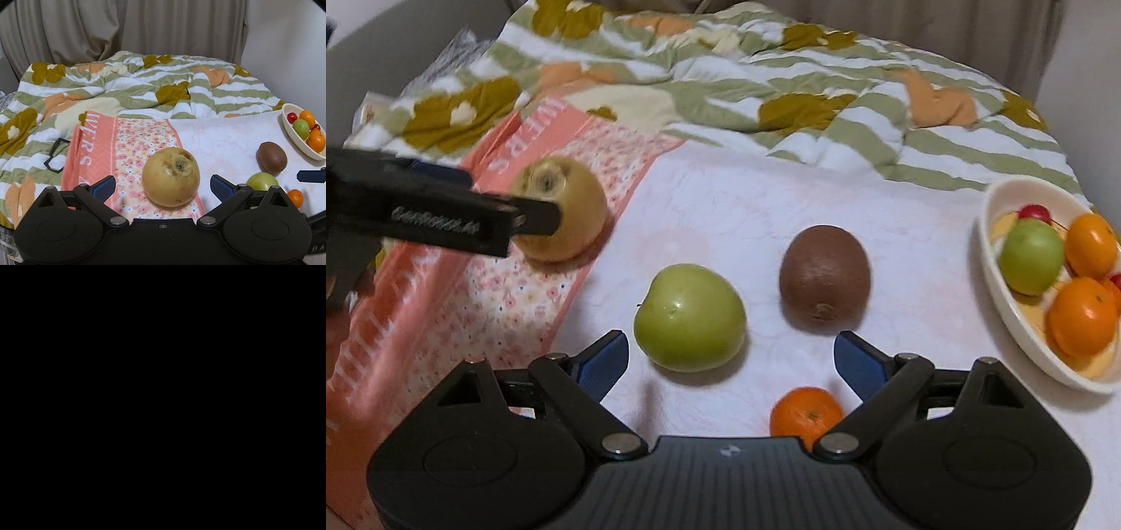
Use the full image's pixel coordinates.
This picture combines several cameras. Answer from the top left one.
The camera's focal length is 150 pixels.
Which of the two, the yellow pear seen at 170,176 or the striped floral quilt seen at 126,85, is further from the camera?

That would be the striped floral quilt.

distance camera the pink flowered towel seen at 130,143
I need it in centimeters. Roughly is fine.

Approximately 25 cm.

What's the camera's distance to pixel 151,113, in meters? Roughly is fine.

I'd say 0.59 m.

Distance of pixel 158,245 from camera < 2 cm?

No

